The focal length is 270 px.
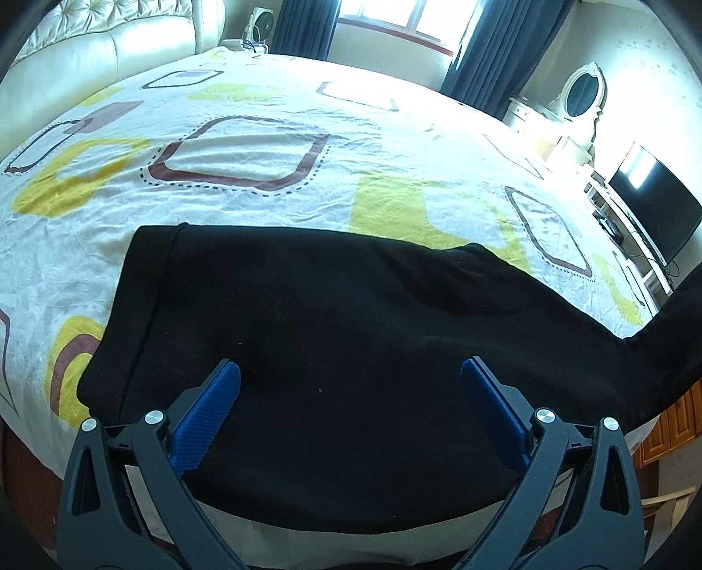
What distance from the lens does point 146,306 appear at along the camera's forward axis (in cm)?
12.5

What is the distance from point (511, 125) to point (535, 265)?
2924 mm

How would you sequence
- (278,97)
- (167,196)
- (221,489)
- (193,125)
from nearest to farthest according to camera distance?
(221,489) → (167,196) → (193,125) → (278,97)

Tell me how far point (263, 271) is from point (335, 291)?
45 mm

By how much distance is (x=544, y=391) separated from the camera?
0.161m

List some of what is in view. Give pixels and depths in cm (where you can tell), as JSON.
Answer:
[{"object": "white mirror dresser", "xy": [578, 96]}, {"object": "cream padded headboard", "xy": [88, 48]}, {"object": "dark TV", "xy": [649, 210]}, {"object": "bed", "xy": [263, 197], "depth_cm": 24.1}]

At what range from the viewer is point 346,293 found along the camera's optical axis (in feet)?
0.538

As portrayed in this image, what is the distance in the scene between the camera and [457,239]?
27.7cm

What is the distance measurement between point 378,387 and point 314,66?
1.224 m

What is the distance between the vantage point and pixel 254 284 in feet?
0.488

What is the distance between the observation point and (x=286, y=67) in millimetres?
745

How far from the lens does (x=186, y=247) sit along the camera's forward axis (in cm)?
15.0

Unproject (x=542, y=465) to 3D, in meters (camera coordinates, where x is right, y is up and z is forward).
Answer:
(0.047, -0.045, 0.041)

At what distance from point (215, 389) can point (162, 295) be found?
0.086 metres

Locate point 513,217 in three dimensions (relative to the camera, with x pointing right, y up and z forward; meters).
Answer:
(0.266, 0.107, 0.375)

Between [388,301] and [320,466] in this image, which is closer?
[320,466]

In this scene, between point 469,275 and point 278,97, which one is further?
point 278,97

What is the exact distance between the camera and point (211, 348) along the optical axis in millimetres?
125
